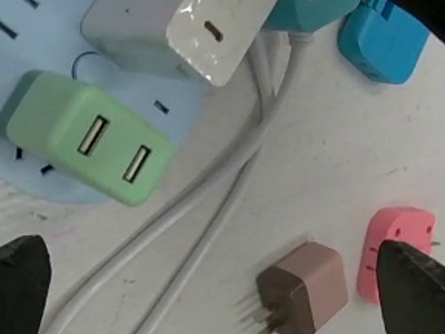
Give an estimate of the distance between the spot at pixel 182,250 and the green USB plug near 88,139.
13.6 cm
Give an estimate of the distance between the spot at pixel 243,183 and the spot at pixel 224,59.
13.5 cm
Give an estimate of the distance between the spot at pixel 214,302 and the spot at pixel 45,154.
17.5 cm
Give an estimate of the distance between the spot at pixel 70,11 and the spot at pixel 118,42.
2.5 cm
